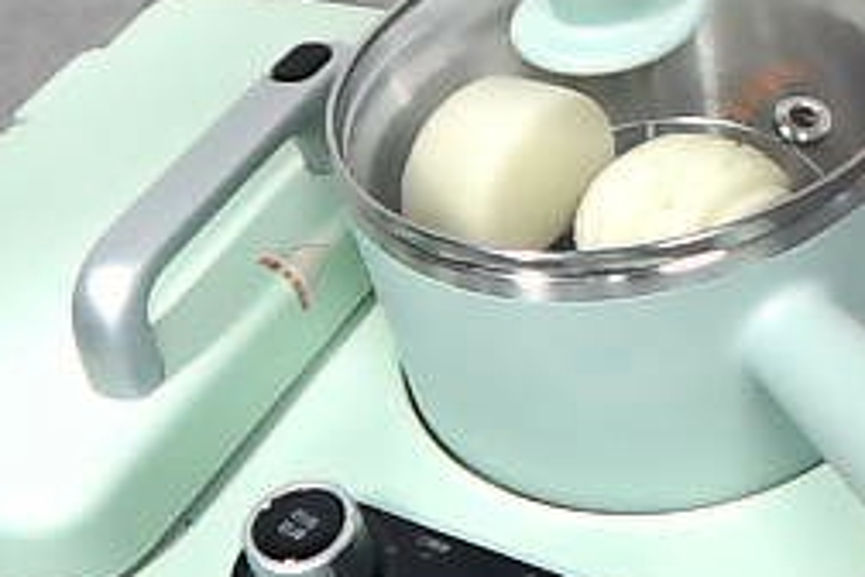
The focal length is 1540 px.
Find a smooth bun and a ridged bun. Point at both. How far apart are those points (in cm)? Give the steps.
Smooth bun: pixel (506, 159), depth ≈ 43.0 cm
Ridged bun: pixel (684, 187), depth ≈ 40.2 cm
Difference in the image plane ≈ 4.4 cm
Depth difference = 43.0 - 40.2 = 2.8 cm
Straight-line distance = sqrt(difference in the image plane^2 + depth difference^2) = sqrt(4.4^2 + 2.8^2) = 5.2 cm
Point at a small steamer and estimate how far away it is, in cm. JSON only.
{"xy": [647, 358], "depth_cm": 37.2}
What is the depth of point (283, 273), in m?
0.478
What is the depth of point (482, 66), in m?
0.449
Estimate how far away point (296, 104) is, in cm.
47.5
